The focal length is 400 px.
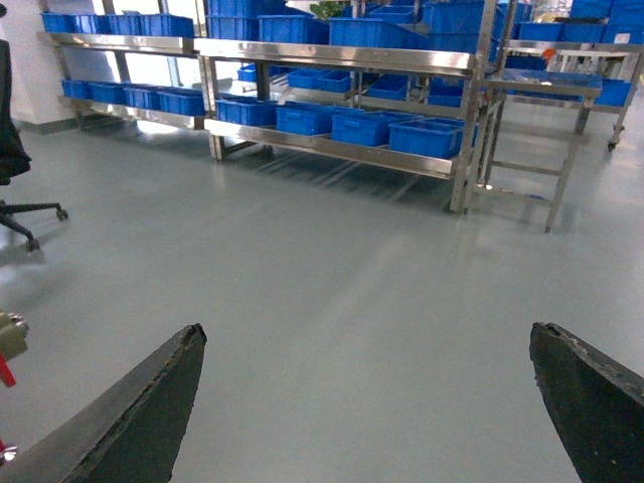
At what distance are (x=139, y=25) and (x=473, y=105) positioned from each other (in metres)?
2.411

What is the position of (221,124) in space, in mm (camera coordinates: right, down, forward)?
(-772, -902, 2893)

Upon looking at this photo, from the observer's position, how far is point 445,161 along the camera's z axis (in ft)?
7.316

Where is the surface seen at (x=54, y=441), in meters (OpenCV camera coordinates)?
(-0.044, 0.030, 0.064)

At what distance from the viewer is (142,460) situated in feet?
0.240

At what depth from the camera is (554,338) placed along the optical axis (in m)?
0.092

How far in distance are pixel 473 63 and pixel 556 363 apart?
2232 mm

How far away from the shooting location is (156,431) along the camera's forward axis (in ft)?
0.253

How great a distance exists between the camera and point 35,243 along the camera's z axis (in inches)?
80.97

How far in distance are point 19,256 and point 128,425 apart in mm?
2416

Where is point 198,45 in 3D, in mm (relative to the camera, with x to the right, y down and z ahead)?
(-873, -1364, 2685)

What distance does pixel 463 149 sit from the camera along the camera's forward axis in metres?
2.272

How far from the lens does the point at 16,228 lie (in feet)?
6.677

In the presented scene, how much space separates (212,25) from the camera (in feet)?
8.501

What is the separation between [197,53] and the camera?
2.750m

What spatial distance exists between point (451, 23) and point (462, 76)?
378 mm
